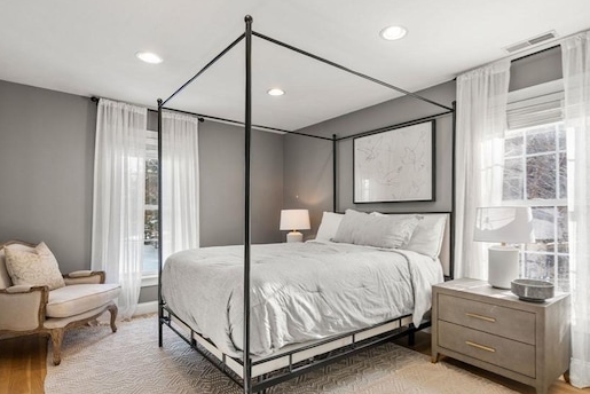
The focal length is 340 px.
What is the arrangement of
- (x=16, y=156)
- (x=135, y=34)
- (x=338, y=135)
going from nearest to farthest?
(x=135, y=34)
(x=16, y=156)
(x=338, y=135)

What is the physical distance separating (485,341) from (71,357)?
314 centimetres

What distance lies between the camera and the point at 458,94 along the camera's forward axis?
117 inches

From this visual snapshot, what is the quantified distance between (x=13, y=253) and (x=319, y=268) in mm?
2697

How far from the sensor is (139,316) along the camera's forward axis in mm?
3919

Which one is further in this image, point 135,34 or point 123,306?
point 123,306

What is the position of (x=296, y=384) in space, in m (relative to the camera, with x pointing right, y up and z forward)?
(0.01, -1.25, 2.25)

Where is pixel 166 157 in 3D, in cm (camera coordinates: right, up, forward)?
(-151, 46, 421)

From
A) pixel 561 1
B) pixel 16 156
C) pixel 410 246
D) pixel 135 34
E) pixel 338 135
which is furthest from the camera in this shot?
pixel 338 135

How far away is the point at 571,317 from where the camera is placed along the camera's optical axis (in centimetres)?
222

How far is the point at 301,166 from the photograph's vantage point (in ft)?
16.3

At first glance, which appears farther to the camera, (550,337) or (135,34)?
(135,34)

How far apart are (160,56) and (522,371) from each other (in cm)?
339

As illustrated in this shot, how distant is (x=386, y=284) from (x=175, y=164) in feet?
9.72

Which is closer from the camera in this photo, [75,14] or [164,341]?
[75,14]

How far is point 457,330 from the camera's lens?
2376 millimetres

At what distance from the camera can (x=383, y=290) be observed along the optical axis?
240 cm

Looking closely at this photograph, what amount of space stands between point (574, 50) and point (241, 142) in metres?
3.71

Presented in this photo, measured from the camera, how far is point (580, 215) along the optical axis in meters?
2.19

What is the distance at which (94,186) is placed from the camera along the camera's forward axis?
382 centimetres

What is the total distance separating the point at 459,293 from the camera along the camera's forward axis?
2382mm

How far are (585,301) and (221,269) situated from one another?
94.7 inches

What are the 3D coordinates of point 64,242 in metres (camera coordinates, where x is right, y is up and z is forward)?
(-2.36, -0.47, 3.70)
